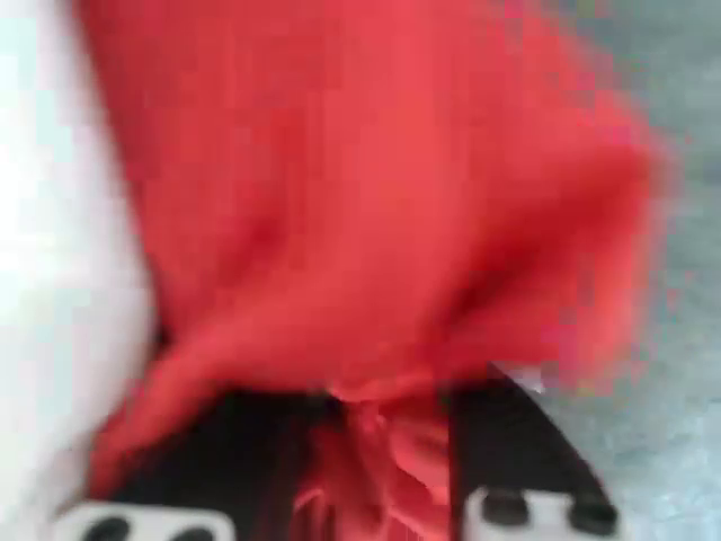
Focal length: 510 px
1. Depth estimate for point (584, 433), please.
6.4 inches
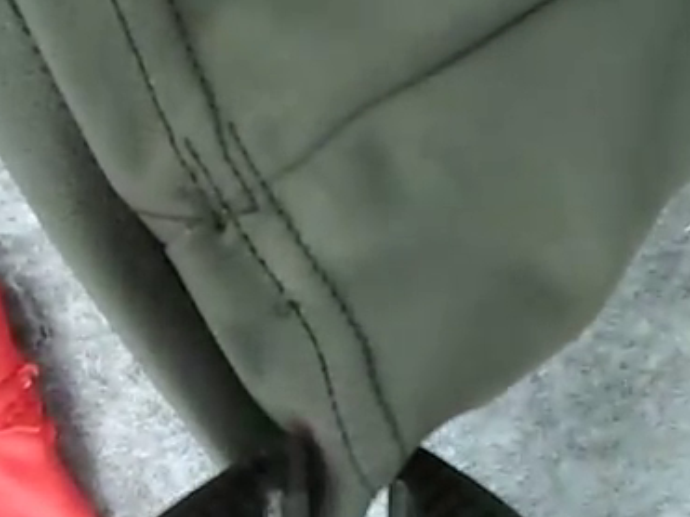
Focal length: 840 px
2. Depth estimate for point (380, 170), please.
5.5 inches
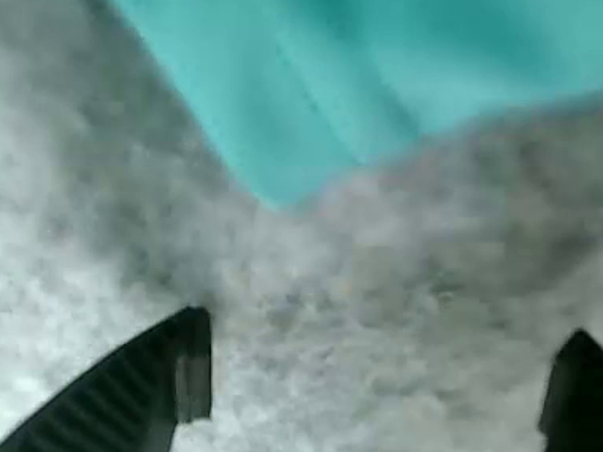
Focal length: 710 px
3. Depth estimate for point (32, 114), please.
3.6 inches
